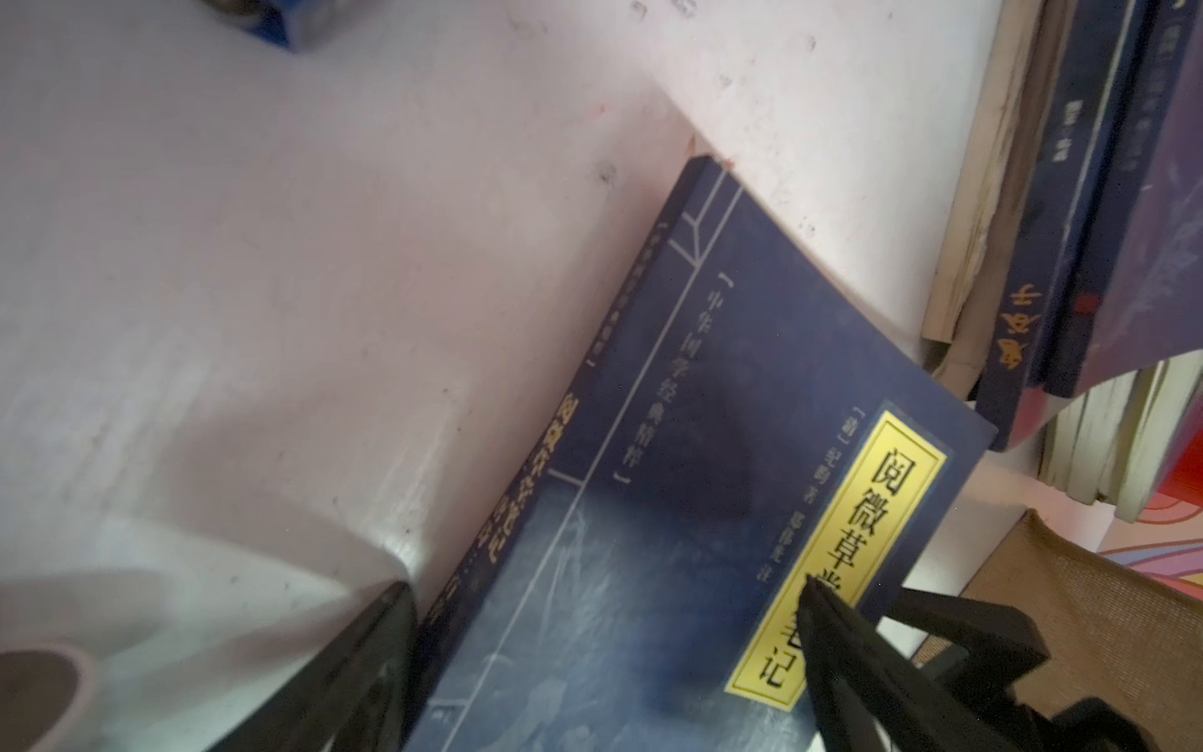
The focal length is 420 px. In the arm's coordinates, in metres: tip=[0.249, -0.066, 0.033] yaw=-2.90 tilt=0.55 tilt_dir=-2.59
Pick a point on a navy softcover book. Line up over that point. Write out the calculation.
Navy softcover book: at (754, 452)
Going straight down, the gripper lands at: (604, 607)
Error right in the picture ≈ 0.041 m
Error up in the picture ≈ 0.027 m
Picture right, in the arm's axes = (cos(yaw), sin(yaw)) = (cos(-2.90), sin(-2.90)) = (-0.971, -0.239)
Picture up, in the arm's axes = (-sin(yaw), cos(yaw)) = (0.239, -0.971)
Move = error right × picture right + error up × picture up = 0.041 × (-0.971, -0.239) + 0.027 × (0.239, -0.971) = (-0.033, -0.036) m
New position = tip + move = (0.249, -0.066) + (-0.033, -0.036) = (0.216, -0.102) m
Distance to move = √((-0.033)² + (-0.036)²) = 0.049 m
Lined up already (within 0.02 m)? 0.049 ≥ 0.02, so no
